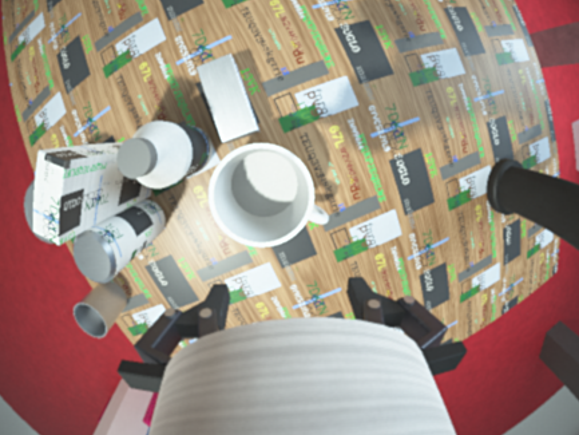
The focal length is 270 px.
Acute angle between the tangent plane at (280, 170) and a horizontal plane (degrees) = 0
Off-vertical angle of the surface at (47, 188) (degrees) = 90
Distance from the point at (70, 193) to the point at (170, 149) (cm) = 9
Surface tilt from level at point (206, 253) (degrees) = 0
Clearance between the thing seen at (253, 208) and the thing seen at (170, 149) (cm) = 2
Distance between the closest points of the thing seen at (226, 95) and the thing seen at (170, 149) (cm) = 2
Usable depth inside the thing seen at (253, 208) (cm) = 7
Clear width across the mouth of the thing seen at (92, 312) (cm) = 6
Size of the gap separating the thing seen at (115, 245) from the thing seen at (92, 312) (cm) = 10
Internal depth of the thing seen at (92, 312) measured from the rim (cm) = 7
